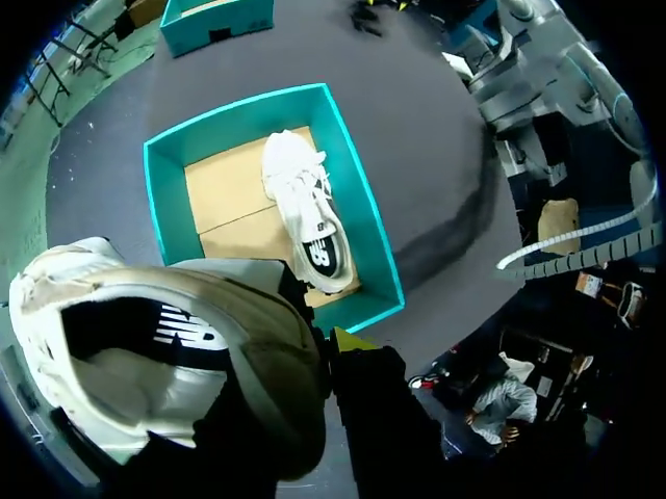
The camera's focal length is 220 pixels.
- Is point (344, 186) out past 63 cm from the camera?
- no
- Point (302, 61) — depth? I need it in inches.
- 15.8 in
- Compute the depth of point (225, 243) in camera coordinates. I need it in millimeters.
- 378 mm
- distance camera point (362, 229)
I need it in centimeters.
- 34.1 cm
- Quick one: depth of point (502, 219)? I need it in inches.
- 20.8 in
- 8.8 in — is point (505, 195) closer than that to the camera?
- no
